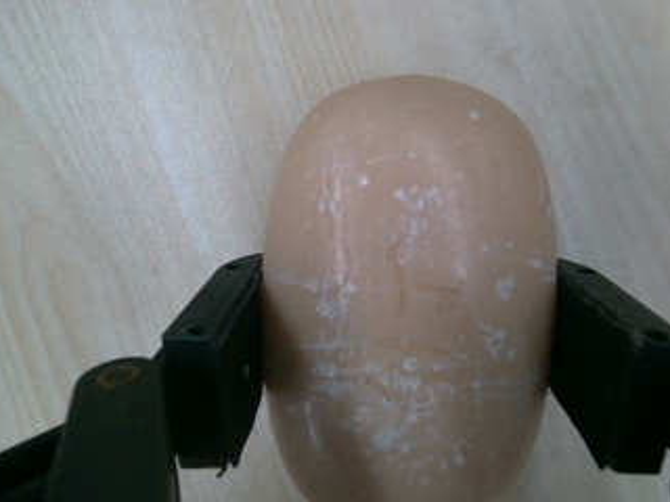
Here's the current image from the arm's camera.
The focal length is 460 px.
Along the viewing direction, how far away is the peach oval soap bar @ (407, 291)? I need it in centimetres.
7.0 centimetres.
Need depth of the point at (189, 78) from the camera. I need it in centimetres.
11.5 centimetres.
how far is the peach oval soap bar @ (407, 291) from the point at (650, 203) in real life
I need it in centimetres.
8.1 centimetres.
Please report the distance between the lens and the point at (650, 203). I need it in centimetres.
11.0 centimetres.
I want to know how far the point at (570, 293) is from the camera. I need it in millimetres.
79 millimetres.
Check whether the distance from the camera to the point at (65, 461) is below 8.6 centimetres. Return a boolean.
True
